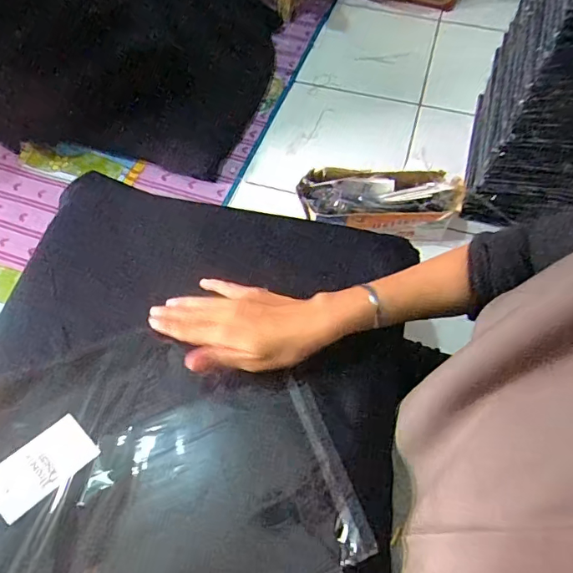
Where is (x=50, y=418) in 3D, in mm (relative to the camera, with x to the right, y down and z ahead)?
(-209, 117, 427)

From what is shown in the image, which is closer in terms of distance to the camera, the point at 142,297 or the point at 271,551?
the point at 271,551

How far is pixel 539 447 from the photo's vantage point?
0.25m

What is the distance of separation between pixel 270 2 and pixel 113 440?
110.3 cm

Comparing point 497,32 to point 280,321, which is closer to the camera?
point 280,321

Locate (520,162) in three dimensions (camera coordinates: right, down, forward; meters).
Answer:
(0.340, -0.180, 0.699)

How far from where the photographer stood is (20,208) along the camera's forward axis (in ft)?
2.88

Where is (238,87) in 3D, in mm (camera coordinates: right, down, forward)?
(-100, -413, 999)

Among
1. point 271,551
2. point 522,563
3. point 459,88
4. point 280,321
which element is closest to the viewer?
point 522,563

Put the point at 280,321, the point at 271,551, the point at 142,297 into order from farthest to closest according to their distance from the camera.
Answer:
the point at 142,297, the point at 280,321, the point at 271,551

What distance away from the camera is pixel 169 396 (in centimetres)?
43.7

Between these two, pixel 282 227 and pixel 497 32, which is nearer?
pixel 282 227

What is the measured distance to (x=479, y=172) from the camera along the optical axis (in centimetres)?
75.8

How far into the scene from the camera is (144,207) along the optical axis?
58.0 centimetres

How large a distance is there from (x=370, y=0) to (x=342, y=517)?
3.719ft

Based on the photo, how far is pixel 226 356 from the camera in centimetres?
43.5

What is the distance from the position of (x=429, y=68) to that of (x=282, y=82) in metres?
0.35

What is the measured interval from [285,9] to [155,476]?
1.13 m

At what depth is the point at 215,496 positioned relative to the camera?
402 mm

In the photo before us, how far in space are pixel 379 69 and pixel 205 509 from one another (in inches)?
39.70

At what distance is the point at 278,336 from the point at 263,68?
78.2cm

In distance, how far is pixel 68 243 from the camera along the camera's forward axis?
21.58 inches

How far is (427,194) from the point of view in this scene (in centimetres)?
77.1
